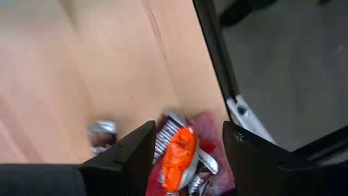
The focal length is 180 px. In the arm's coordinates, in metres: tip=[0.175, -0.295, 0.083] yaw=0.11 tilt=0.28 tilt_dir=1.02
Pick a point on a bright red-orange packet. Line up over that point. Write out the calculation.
Bright red-orange packet: at (180, 155)
Where the gripper would land: (170, 105)
Offset right in the picture ≈ 0.006 m
Offset up in the picture ≈ -0.048 m
Picture right, in the arm's axes = (cos(yaw), sin(yaw)) = (cos(0.11), sin(0.11)) = (0.994, 0.110)
Picture up, in the arm's axes = (-sin(yaw), cos(yaw)) = (-0.110, 0.994)
Move = offset right × picture right + offset up × picture up = 0.006 × (0.994, 0.110) + (-0.048) × (-0.110, 0.994) = (0.011, -0.047) m
Target = tip + move = (0.175, -0.295) + (0.011, -0.047) = (0.186, -0.342) m
Length of the move = √(0.011² + (-0.047)²) = 0.048 m
Lined up before the move (within 0.02 m)? 0.048 ≥ 0.02, so no
